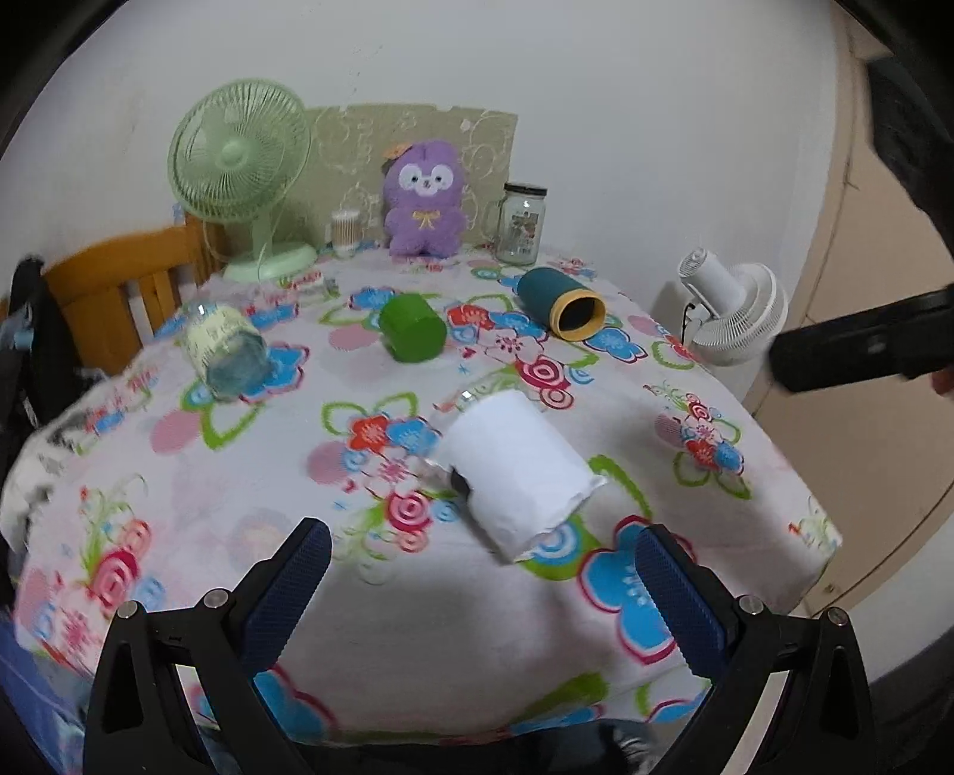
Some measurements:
Q1. Mirror this picture across its horizontal midline: is the white fan at x=743, y=300 now right or left of centre?
A1. Right

Q2. In which direction, rightward or leftward from the camera, would a sideways sweep of the green fan at x=239, y=146 bring it into contact with the white fan at x=743, y=300?
A2. Rightward

Q3. Which way would a fan aimed from the green fan at x=239, y=146 at the green cup at x=415, y=332 push the air, left or right as seen by the camera?
A3. Right

Q4. If a depth cutoff kept only the closer of the green fan at x=239, y=146 and the white fan at x=743, y=300, would the green fan at x=239, y=146 be kept?
A4. Yes

Q5. Rotating the picture 90 degrees counterclockwise, which would sit farther left, the green fan at x=239, y=146 or the white fan at x=743, y=300?
A5. The green fan

Q6. If told to leave out the wider object, which of the purple plush toy at x=425, y=219 or the green cup at x=415, y=332 would you keep?
A6. The green cup

